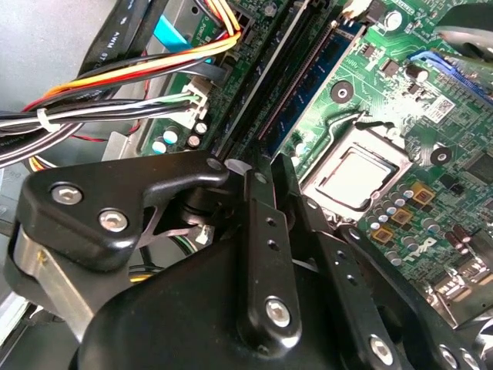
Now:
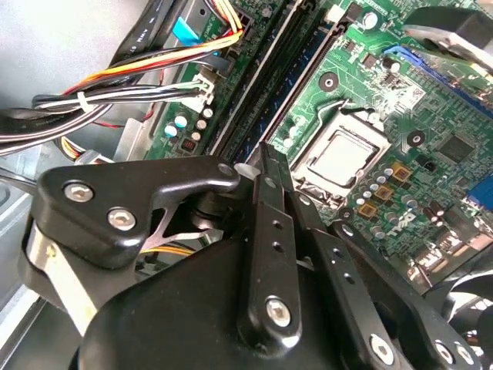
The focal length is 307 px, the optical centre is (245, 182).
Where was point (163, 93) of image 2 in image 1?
[146, 108]
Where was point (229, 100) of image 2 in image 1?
[225, 113]
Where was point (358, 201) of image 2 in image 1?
[373, 225]
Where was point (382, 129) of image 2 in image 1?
[403, 146]
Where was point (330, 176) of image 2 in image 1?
[342, 198]
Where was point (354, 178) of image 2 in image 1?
[369, 200]
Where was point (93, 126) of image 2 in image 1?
[73, 140]
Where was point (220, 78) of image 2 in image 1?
[215, 87]
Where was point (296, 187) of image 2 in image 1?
hidden
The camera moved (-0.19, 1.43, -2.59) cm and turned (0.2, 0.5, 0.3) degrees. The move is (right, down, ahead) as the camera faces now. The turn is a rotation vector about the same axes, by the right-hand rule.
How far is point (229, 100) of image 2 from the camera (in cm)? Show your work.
Match in image 1: (225, 113)
Lens distortion: small
Without the rotation = (225, 113) rotated by (-0.2, -0.5, -0.3) degrees = (222, 114)
Parallax in y = 114 - 100 = 14 px
Pixels from centre = 114 - 182 = -68 px
Depth = (focal length · move down - pixels from centre · move ahead) / parallax = (307 · 1.43 - (-68) · (-2.59)) / 14 = (439.01 - 176.12) / 14 = 262.89 / 14 = 18.8 cm
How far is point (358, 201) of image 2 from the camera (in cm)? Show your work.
Match in image 1: (373, 225)
Lens distortion: small
Without the rotation = (373, 225) rotated by (-0.2, -0.5, -0.3) degrees = (370, 225)
Parallax in y = 225 - 201 = 24 px
Pixels from centre = 225 - 182 = 43 px
Depth = (focal length · move down - pixels from centre · move ahead) / parallax = (307 · 1.43 - 43 · (-2.59)) / 24 = (439.01 - (-111.37)) / 24 = 550.38 / 24 = 22.9 cm
